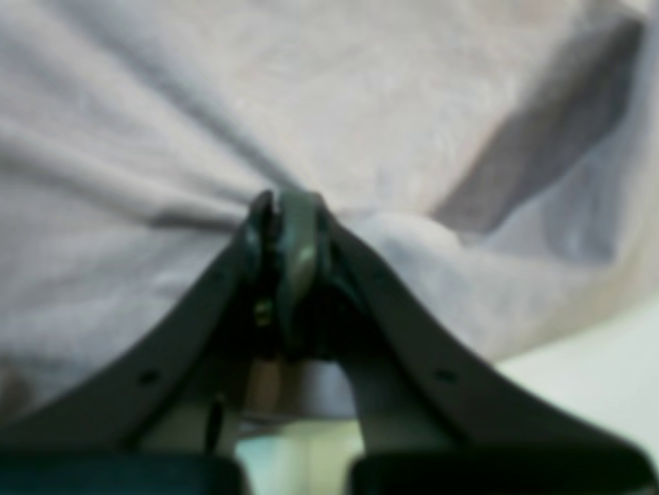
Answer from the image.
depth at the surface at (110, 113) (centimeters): 12
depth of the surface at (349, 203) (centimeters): 13
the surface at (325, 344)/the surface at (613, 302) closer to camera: surface at (325, 344)
